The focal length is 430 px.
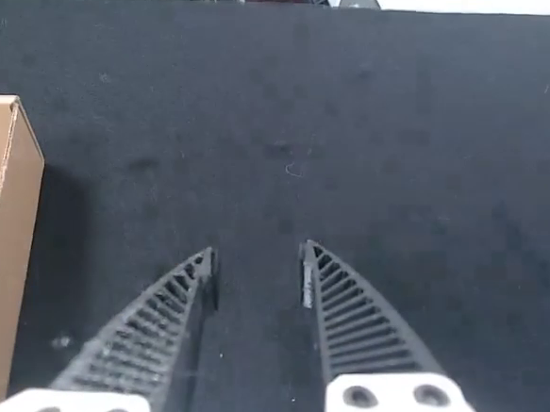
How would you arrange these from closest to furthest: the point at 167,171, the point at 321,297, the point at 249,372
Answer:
the point at 321,297 < the point at 249,372 < the point at 167,171

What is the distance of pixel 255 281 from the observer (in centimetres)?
22.3

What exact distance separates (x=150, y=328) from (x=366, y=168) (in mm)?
206

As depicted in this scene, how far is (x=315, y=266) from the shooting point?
122mm

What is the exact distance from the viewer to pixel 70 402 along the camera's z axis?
0.246 ft

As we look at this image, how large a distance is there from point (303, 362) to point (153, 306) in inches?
4.57

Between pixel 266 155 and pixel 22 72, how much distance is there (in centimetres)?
18.3

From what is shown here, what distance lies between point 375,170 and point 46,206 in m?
0.20

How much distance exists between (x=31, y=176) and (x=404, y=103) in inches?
9.77

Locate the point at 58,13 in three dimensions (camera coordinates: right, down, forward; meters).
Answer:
(-0.174, -0.154, 0.336)

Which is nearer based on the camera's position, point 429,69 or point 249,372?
point 249,372

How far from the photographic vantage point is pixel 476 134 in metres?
0.30

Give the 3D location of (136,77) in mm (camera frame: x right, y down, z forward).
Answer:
(-99, -91, 301)

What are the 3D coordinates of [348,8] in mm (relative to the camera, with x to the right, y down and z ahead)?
(65, -174, 379)

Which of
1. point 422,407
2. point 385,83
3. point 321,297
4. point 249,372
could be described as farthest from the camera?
point 385,83

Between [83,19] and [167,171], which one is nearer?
[167,171]

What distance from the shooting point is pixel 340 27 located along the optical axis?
36.1 centimetres

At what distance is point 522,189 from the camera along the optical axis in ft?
0.91

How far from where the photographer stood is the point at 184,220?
0.24 metres

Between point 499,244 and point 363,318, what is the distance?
0.601ft

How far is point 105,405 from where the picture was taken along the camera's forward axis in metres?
0.07

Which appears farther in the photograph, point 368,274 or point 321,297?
point 368,274

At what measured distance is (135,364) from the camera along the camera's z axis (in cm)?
8.7
